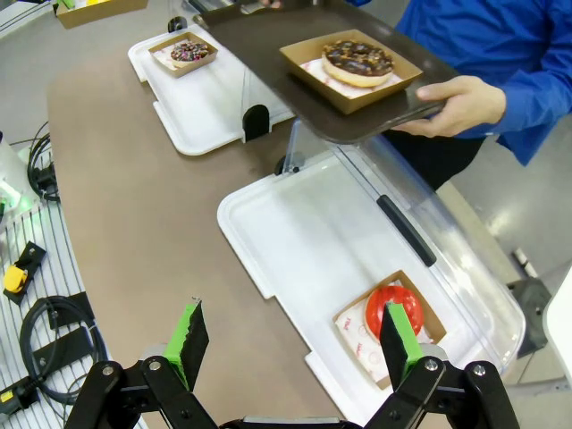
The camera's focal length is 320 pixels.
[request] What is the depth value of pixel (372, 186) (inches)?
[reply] 22.6 inches
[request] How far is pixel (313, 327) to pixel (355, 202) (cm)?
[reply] 23.3 centimeters
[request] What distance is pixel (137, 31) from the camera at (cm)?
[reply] 213.6 centimeters
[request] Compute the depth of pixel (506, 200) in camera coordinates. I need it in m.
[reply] 1.794 meters
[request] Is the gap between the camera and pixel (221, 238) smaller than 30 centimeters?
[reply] no
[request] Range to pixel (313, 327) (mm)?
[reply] 459 millimeters
